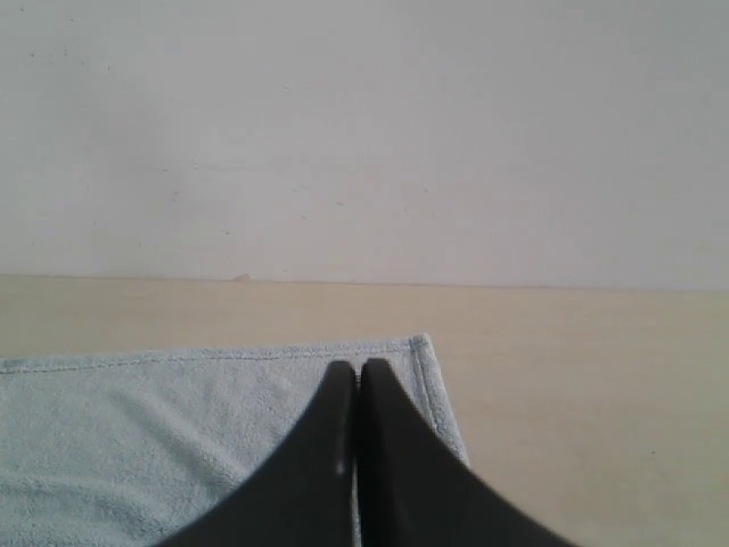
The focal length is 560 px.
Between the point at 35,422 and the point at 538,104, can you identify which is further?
the point at 538,104

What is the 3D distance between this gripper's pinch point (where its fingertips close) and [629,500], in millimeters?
348

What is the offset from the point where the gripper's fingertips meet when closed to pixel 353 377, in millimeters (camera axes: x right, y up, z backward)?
(-1, 8, 13)

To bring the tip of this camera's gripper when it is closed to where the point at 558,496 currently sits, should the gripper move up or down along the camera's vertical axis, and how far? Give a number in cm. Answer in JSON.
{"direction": "down", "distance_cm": 13.7}

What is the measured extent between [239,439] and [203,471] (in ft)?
0.13

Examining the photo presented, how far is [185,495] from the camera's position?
39.1 centimetres

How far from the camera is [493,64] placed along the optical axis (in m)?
0.59

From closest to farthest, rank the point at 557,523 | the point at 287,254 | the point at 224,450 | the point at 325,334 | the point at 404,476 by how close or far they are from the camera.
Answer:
1. the point at 404,476
2. the point at 557,523
3. the point at 224,450
4. the point at 325,334
5. the point at 287,254

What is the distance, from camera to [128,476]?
0.41m

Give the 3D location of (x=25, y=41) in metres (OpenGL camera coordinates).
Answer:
(-0.383, 0.237, -0.643)

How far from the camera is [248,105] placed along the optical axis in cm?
64.1

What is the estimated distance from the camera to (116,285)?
0.73 m

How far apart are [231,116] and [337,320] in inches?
10.40

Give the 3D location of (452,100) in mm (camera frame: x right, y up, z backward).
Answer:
(98, 162, -612)

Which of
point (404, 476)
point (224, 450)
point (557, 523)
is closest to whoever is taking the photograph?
point (404, 476)

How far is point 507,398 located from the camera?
19.20 inches

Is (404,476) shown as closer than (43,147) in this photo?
Yes

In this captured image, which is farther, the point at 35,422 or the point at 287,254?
the point at 287,254

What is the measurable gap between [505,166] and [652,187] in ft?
0.53

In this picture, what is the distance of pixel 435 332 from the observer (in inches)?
23.42

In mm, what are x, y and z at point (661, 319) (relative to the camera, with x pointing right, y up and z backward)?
(322, -75, -611)

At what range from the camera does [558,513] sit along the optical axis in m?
0.37

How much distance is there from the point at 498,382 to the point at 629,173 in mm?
287

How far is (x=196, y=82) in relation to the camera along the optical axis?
2.094ft

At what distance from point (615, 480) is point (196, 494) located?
294mm

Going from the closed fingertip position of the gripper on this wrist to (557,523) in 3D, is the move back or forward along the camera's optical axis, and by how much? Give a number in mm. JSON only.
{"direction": "forward", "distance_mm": 246}

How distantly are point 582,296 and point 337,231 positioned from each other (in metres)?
0.30
